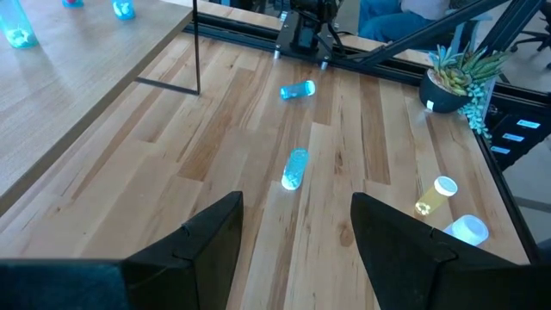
the yellow bottle located at x=442, y=189 offset from the gripper tips along pointing direction = 218 mm.
the yellow bottle located at x=442, y=189 horizontal offset from tool tip = Right by 198 mm.
TCP to the blue bottle located at x=297, y=162 along tool axis = 228 mm.
